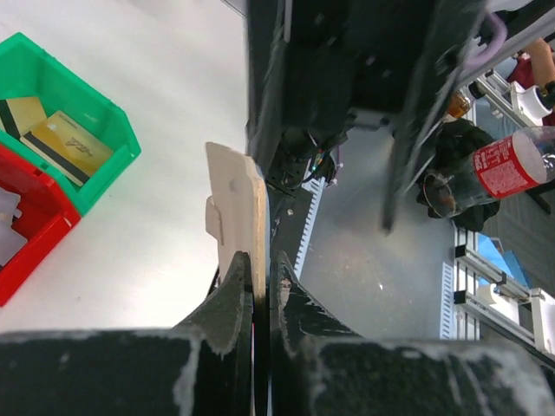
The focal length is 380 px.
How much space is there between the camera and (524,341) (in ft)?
2.81

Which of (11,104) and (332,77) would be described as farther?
(11,104)

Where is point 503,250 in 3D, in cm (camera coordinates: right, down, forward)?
(146.4, 27.9, 245.5)

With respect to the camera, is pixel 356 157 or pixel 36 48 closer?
pixel 36 48

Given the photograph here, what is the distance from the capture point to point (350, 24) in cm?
19.7

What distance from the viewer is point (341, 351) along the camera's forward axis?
0.107ft

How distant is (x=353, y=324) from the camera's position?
625 millimetres

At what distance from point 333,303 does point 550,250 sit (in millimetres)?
3168

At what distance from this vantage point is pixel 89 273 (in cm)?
43.7

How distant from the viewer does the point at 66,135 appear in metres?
0.47

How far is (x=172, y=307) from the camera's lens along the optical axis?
1.560ft

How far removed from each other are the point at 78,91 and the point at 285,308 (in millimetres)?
452

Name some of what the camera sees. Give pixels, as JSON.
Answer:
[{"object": "holder", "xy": [238, 195]}]

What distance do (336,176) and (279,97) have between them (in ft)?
1.74

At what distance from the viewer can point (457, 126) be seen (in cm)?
88.5

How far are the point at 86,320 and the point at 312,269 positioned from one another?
34.2cm

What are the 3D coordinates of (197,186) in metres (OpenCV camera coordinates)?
(-0.120, -0.032, 0.557)

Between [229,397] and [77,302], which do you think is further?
[77,302]
